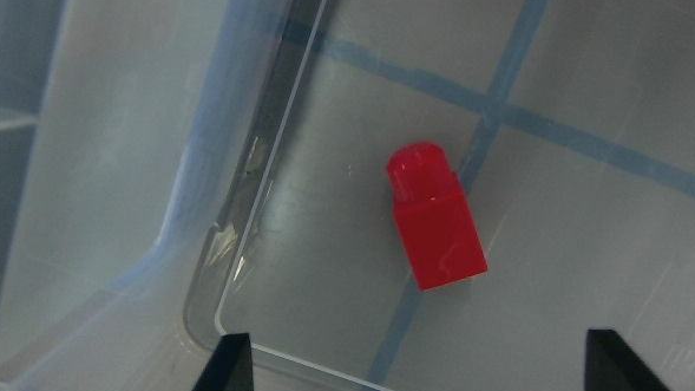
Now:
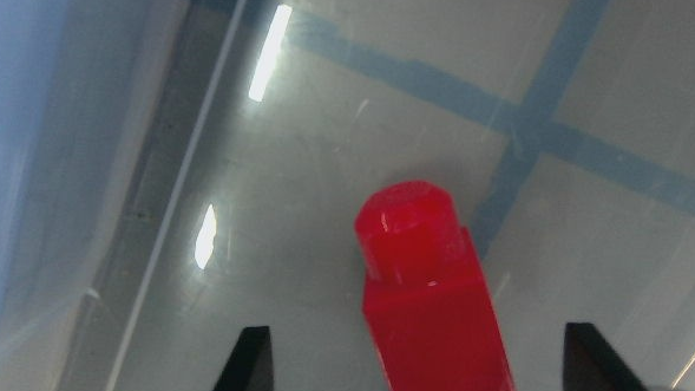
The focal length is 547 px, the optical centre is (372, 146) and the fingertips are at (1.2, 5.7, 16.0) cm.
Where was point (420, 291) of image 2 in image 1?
[425, 203]
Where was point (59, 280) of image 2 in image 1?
[202, 213]
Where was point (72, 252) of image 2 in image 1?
[210, 195]
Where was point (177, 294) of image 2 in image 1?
[272, 222]
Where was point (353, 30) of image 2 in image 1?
[380, 51]
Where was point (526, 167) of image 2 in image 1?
[492, 133]
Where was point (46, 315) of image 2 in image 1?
[192, 238]
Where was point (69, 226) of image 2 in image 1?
[212, 177]
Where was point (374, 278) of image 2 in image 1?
[398, 199]
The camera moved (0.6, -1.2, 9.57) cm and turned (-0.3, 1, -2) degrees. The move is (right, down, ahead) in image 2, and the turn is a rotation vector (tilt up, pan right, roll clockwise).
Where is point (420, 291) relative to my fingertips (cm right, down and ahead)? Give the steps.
In image 1: (425, 203)
Lens distortion: small
Without the rotation = (425, 203) rotated by (0.3, -1, 2) degrees = (413, 202)
Parallax in y = 202 − 291 = -89 px
Pixels from centre = 202 − 146 = 56 px
Depth = (focal length × move down − pixels from centre × move ahead) ÷ parallax = (547 × (-1.2) − 56 × 9.57) ÷ (-89) = (-656.4 − 535.92) ÷ (-89) = -1192.32 ÷ (-89) = 13.4 cm
Right of the camera = (x − centre x) × depth ÷ focal length = (420 − 372) × 13.4 ÷ 547 = 1.2 cm
Down from the camera = (y − centre y) × depth ÷ focal length = (291 − 146) × 13.4 ÷ 547 = 3.6 cm
Offset = (right, down, depth) − fingertips = (1.2, 3.6, 13.4) − (1.2, 5.7, 16.0) = (0.0, -2.1, -2.6) cm
Would closing now pinch that exact spot? no
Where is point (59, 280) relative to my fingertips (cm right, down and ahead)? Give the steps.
In image 1: (202, 213)
Lens distortion: small
Without the rotation = (202, 213) rotated by (0.3, -1, 2) degrees = (189, 204)
Parallax in x = 189 − 59 = 130 px
Pixels from centre = 189 − 372 = -183 px
Depth = (focal length × move right − pixels from centre × move ahead) ÷ parallax = (547 × 0.6 − (-183) × 9.57) ÷ 130 = (328.2 − (-1751.31)) ÷ 130 = 2079.51 ÷ 130 = 16.0 cm
Right of the camera = (x − centre x) × depth ÷ focal length = (59 − 372) × 16.0 ÷ 547 = -9.2 cm
Down from the camera = (y − centre y) × depth ÷ focal length = (280 − 146) × 16.0 ÷ 547 = 3.9 cm
Offset = (right, down, depth) − fingertips = (-9.2, 3.9, 16.0) − (1.2, 5.7, 16.0) = (-10.4, -1.8, 0.0) cm
Would closing now pinch that exact spot? no
